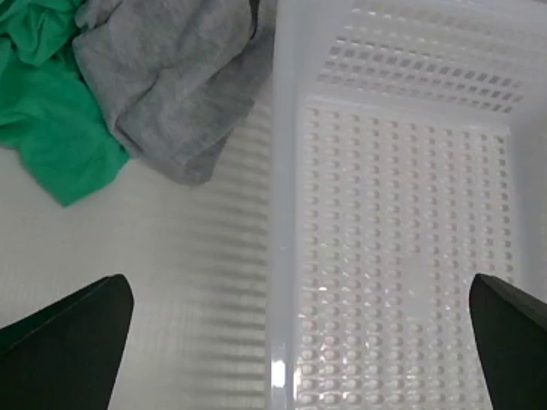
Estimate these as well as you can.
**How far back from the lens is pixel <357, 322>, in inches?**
That's 16in.

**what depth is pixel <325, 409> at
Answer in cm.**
38cm or so.

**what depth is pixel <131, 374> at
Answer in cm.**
36cm from the camera.

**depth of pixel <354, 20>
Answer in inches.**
14in or so.

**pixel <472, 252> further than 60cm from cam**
no

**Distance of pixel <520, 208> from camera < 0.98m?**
yes

